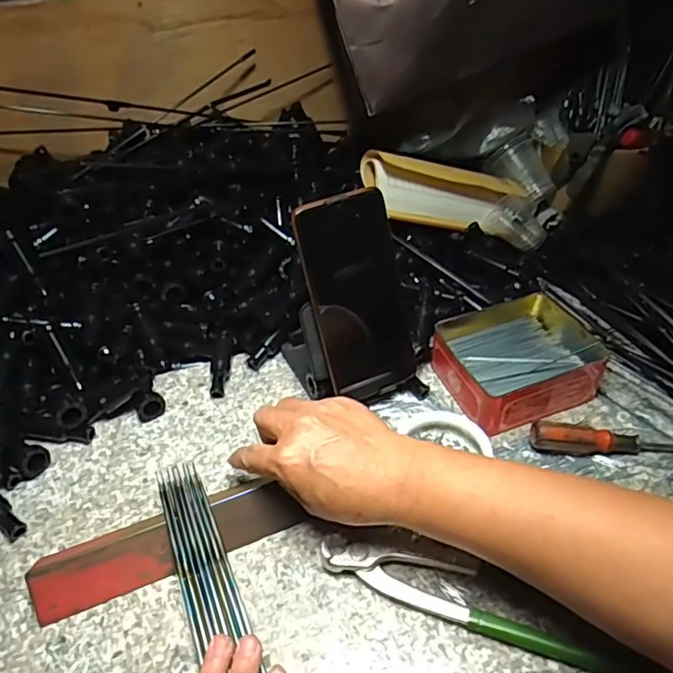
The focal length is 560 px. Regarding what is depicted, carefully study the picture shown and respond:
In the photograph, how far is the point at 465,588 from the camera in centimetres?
37.2

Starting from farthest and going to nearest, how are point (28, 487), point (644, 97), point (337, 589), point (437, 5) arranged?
point (644, 97) → point (437, 5) → point (28, 487) → point (337, 589)

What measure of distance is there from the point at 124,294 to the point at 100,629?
0.30m

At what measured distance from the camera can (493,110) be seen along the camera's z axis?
699mm

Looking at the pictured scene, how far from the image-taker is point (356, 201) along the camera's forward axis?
1.411 feet

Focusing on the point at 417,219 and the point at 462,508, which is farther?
the point at 417,219

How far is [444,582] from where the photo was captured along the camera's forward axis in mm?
376

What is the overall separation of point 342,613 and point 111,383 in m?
0.29

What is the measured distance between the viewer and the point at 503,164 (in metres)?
0.71

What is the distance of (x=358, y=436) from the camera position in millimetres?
360

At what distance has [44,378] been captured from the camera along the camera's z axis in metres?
0.50

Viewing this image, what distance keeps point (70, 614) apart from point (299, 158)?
0.49m

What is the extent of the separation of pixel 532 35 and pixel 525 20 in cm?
1.9

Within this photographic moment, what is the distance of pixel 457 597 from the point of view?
36.6 centimetres

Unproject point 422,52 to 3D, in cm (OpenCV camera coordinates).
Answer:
(8.8, -28.8, 56.5)

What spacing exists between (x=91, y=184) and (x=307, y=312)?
0.28 m

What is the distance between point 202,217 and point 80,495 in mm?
269

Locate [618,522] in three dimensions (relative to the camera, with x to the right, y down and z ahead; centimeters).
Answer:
(14.3, 9.4, 28.3)

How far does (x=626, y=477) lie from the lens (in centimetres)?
43.2

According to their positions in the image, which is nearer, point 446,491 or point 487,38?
point 446,491

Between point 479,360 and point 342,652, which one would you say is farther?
point 479,360

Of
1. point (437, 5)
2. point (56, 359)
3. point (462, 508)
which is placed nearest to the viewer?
point (462, 508)

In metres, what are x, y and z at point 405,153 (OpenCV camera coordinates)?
(0.079, -0.209, 0.635)
